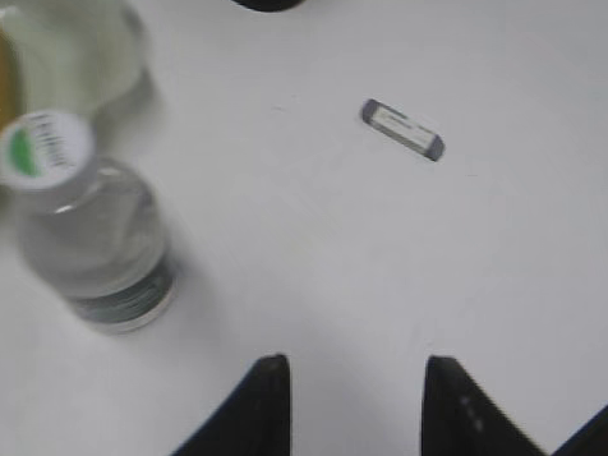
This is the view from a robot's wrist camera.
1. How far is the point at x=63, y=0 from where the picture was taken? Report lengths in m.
Estimated at 0.417 m.
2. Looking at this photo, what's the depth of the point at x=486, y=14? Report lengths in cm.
It's about 47.8 cm away.
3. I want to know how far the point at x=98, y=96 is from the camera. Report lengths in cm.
I'd say 38.2 cm.
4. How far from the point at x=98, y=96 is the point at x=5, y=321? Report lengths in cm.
About 13.8 cm, straight-line.
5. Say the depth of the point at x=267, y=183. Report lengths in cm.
Close to 40.7 cm.
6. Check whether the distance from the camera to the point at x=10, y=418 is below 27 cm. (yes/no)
No
